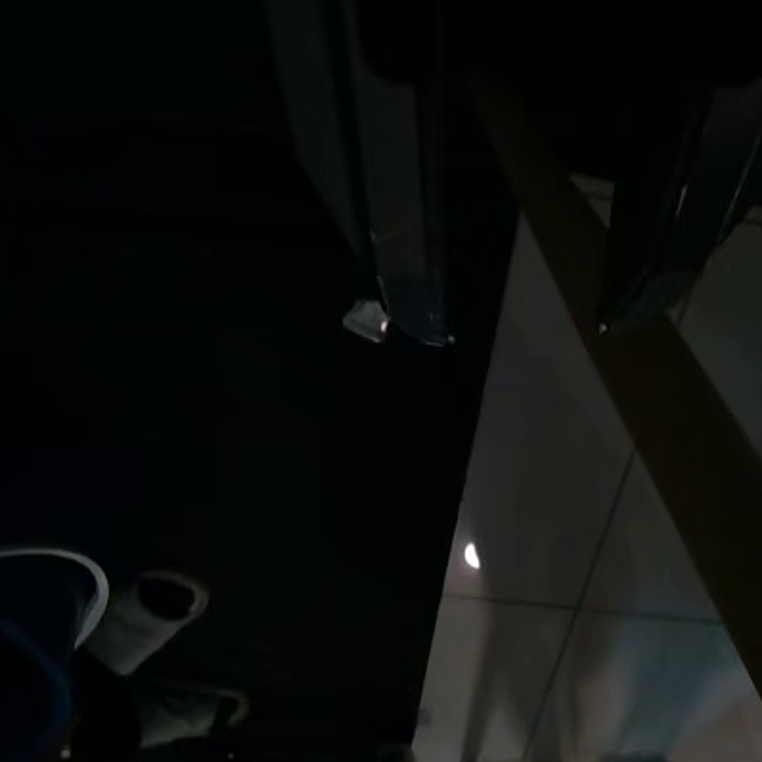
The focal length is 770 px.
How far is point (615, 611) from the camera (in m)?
1.06
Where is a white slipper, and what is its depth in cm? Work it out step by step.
Pixel: (148, 609)
Edges: (96, 655), (189, 578)
Span in pixels = sqrt((189 - 96)^2 + (655 - 578)^2) = 121 px
Real span: about 15.8 cm
Distance from the camera = focal length * real span / span in pixels = 770 * 15.8 / 121 = 100.5 cm
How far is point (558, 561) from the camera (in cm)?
100.5
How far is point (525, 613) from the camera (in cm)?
105.9
